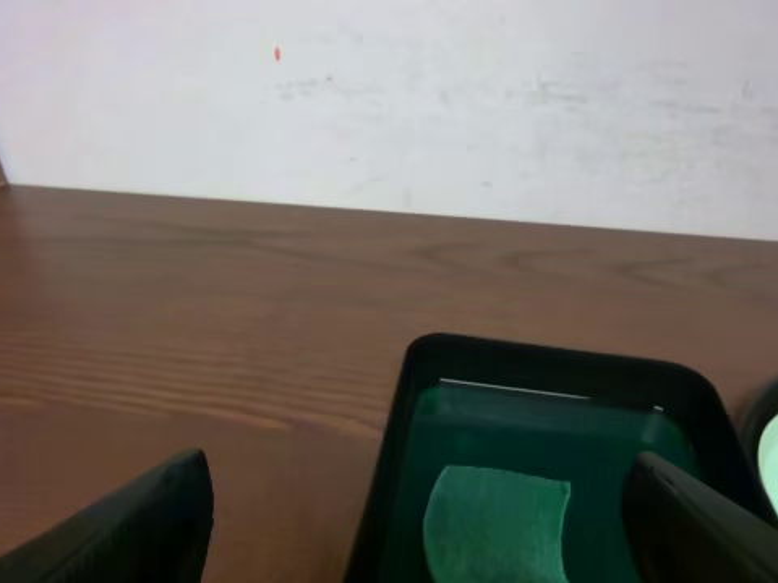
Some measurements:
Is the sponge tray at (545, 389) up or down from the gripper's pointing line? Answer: Down.
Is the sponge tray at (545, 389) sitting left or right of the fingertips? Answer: Right.
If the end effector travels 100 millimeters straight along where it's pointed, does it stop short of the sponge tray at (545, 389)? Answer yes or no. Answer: Yes.
